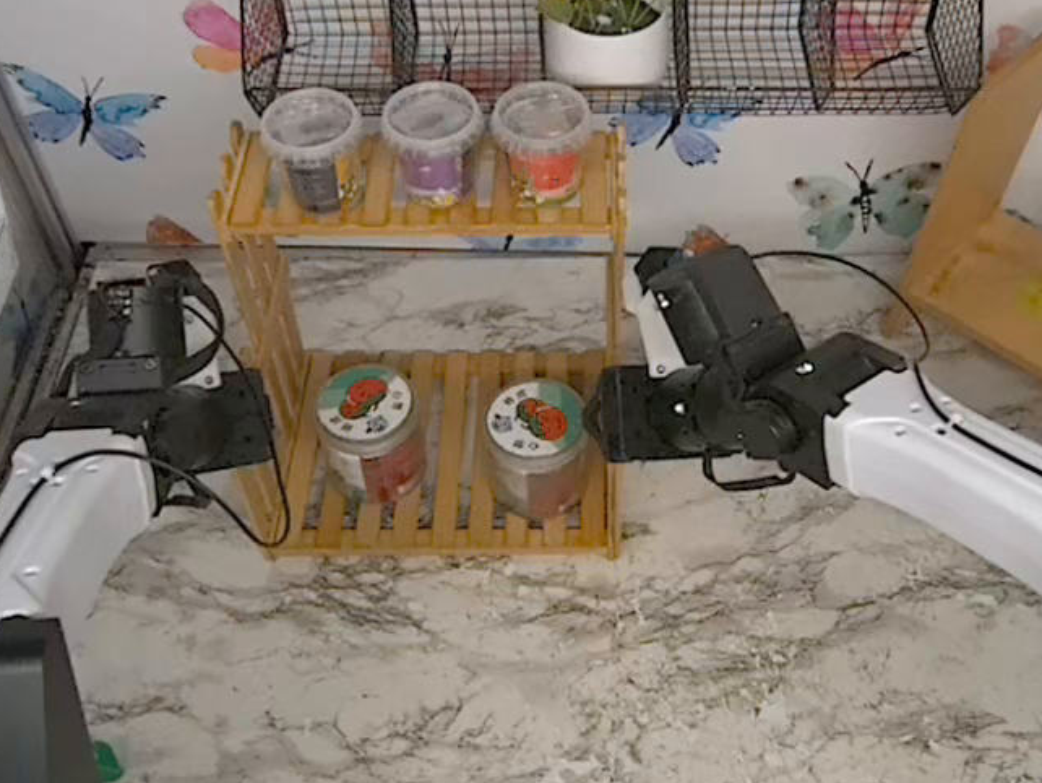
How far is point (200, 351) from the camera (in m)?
0.799
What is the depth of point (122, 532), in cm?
62.4
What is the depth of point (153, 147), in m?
1.177
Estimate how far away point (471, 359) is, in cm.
112.1
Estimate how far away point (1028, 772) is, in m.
0.897
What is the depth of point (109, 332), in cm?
72.5
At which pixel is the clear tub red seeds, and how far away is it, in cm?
(534, 122), 84.7 cm
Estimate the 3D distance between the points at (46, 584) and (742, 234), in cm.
83.7
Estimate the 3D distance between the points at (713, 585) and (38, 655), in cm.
62.1
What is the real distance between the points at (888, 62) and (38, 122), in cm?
79.4
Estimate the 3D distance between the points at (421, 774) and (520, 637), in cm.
13.0
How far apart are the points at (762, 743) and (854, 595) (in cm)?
15.2
